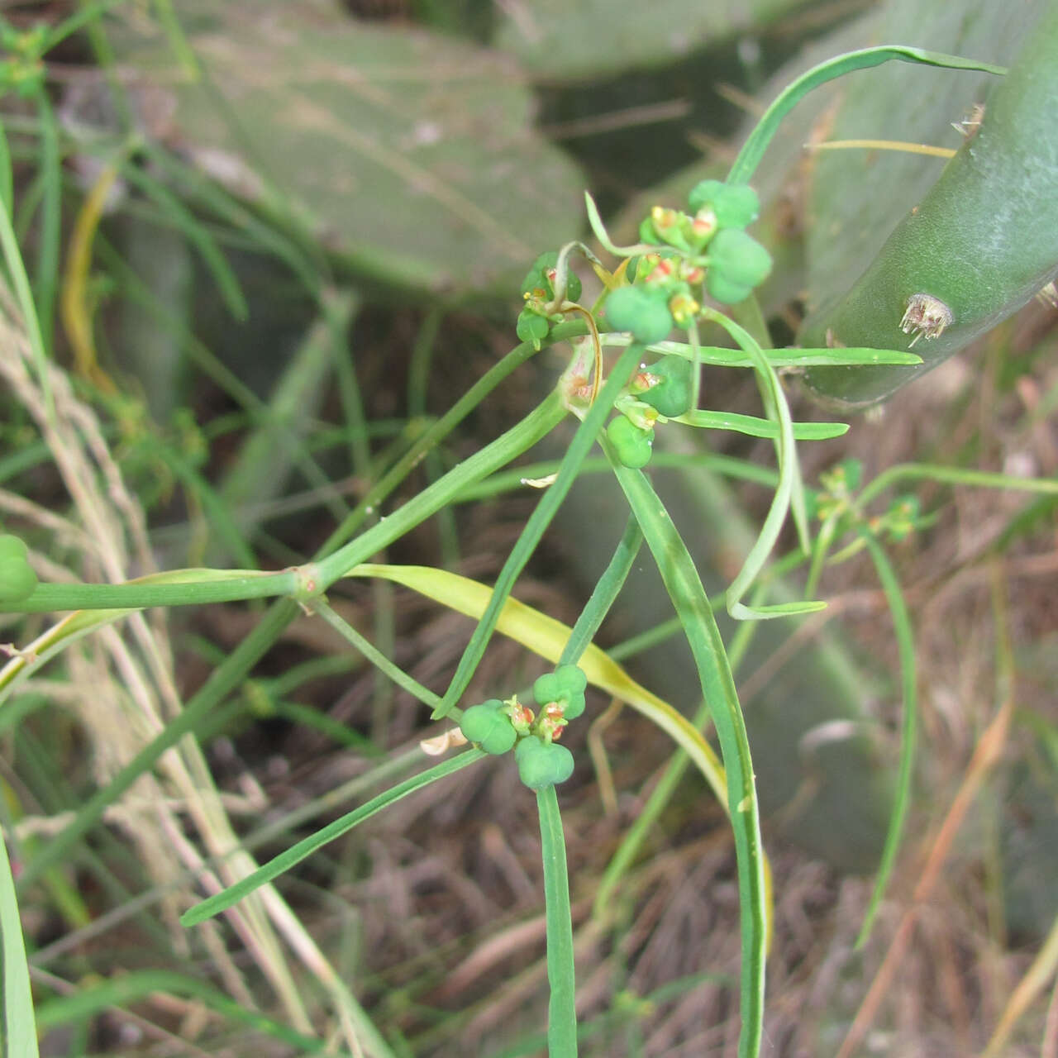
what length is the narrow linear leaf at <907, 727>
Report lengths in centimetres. Estimated 5cm.
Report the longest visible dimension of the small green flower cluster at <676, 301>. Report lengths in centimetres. Around 2cm, longest side.
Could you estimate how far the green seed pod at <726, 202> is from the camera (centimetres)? Depth: 10cm.
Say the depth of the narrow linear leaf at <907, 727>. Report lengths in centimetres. It's 17cm away.
